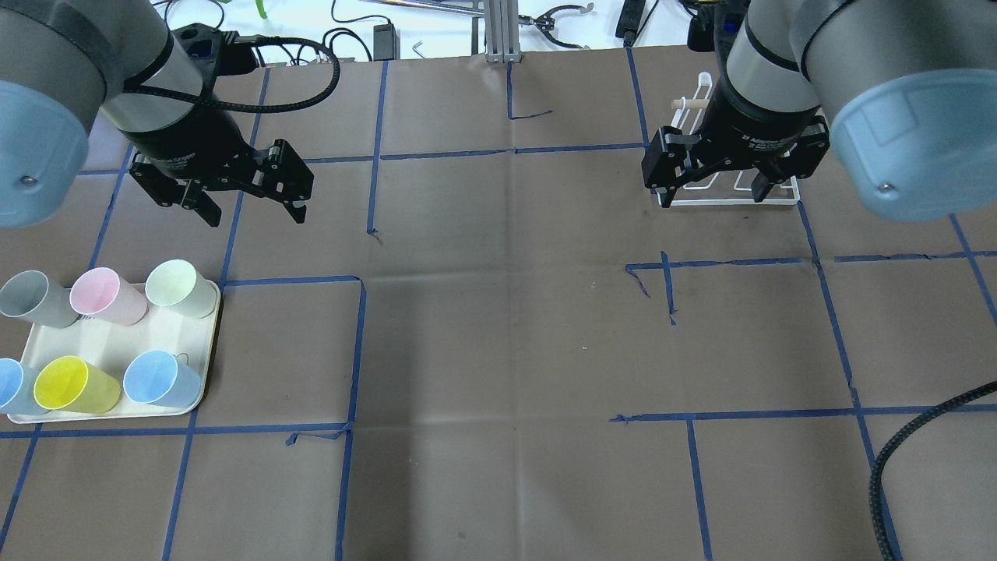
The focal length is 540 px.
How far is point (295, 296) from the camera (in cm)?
89.1
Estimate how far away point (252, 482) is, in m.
0.771
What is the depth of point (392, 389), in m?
0.814
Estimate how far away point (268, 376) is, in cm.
83.3
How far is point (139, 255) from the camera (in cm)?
93.8
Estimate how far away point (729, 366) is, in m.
0.800
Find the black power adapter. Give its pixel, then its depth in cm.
(385, 37), 121.6 cm
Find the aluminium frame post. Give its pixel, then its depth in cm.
(502, 45), 103.3 cm
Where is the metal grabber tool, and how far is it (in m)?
(545, 22), 1.206 m
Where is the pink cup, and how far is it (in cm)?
(98, 291), 86.4 cm
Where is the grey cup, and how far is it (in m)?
(28, 294), 0.859 m
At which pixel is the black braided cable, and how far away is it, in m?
(876, 495), 0.714 m
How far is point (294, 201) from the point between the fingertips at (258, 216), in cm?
6.3
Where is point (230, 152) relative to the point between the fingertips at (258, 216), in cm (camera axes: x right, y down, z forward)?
2.7, -4.0, -11.5
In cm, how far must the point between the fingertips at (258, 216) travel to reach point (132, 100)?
20.5
